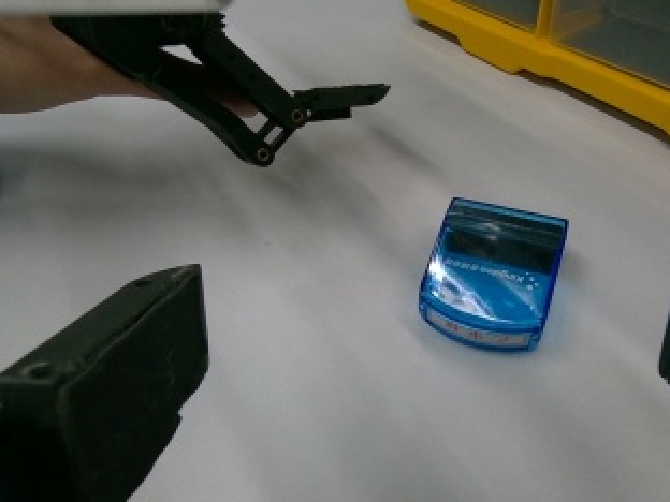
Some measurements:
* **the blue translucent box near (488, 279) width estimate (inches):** 1.8
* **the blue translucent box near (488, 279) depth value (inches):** 6.9
